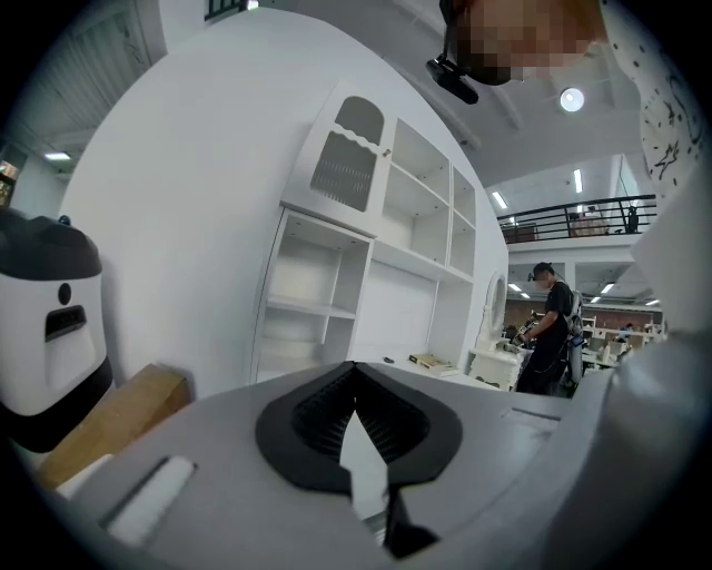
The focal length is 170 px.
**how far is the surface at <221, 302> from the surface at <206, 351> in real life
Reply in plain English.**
Roughly 20.6 cm in a straight line.

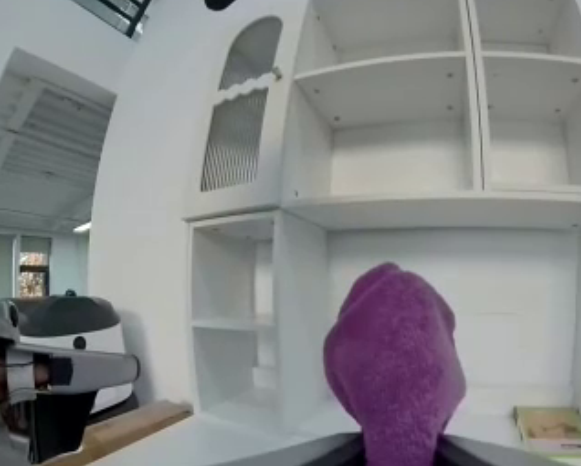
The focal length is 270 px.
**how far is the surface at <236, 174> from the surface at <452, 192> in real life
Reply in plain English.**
Roughly 46.3 cm in a straight line.

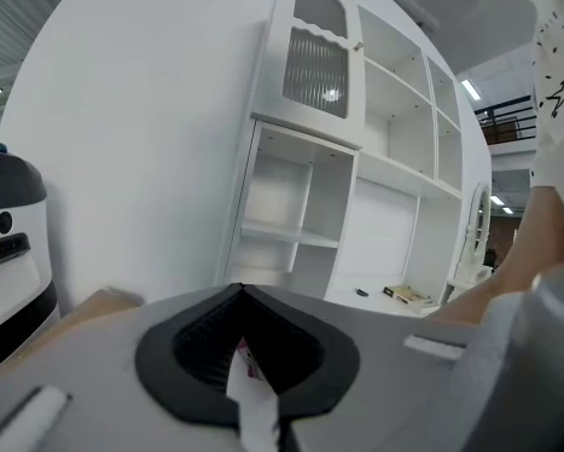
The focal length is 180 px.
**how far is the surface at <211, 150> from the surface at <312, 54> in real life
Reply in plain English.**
Roughly 42.1 cm in a straight line.

